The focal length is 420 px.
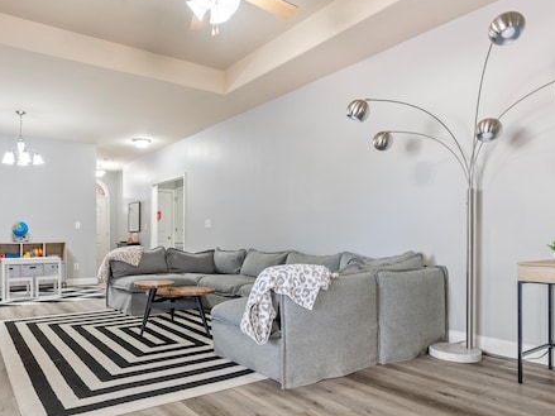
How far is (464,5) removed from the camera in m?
3.46

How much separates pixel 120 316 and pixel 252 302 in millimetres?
2618

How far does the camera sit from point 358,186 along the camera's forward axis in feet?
14.4

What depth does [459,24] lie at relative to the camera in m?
3.65

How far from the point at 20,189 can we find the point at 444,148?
22.0 feet

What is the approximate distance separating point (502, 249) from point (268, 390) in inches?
81.7

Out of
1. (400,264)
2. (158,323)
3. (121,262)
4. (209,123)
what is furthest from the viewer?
(209,123)

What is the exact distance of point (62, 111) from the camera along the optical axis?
5.66 meters

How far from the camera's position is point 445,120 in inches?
147

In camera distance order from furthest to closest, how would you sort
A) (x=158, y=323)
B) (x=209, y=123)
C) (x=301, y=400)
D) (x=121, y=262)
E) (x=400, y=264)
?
(x=209, y=123) > (x=121, y=262) > (x=158, y=323) > (x=400, y=264) > (x=301, y=400)

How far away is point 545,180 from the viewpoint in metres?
3.16

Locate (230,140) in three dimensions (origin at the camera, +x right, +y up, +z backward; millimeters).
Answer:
(-712, 992, -6325)

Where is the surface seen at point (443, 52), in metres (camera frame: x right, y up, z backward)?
(1.36, 1.29, -3.76)

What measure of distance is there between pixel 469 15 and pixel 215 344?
3.26m

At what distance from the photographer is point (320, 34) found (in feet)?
13.0

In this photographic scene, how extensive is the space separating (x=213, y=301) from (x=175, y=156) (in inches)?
149

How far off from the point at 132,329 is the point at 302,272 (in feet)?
7.21

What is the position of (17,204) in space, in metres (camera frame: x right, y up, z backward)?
(-4.52, 0.07, -6.92)

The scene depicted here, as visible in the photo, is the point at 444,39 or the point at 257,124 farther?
the point at 257,124

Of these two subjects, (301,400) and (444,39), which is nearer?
(301,400)

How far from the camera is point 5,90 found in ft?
15.6

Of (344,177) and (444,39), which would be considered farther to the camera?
(344,177)

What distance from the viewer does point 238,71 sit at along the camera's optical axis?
4.99 metres
